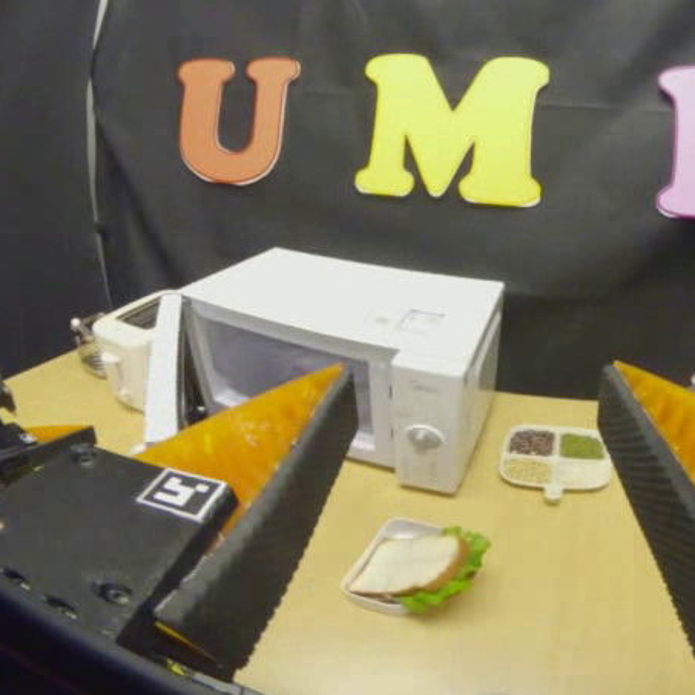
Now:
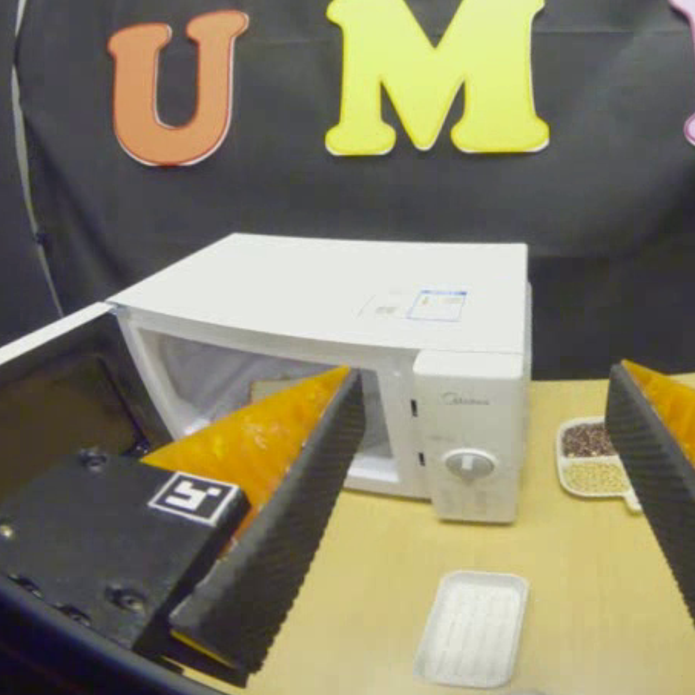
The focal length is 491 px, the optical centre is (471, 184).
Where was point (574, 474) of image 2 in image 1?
[511, 466]
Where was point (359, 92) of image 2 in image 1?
[387, 142]
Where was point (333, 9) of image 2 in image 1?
[371, 68]
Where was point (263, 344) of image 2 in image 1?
[289, 337]
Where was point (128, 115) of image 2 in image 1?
[191, 136]
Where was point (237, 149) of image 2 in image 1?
[283, 177]
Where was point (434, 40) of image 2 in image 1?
[453, 104]
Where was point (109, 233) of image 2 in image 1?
[165, 234]
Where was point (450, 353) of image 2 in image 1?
[421, 355]
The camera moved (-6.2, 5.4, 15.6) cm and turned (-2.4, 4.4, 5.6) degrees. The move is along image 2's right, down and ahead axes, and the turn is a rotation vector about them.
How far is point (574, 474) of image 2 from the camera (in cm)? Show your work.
Match in image 1: (511, 466)
Lens distortion: too large to triangulate
Estimated depth ≈ 43.5 cm
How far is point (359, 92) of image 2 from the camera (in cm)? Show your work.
Match in image 1: (387, 142)
Lens distortion: too large to triangulate
Estimated depth ≈ 75.7 cm
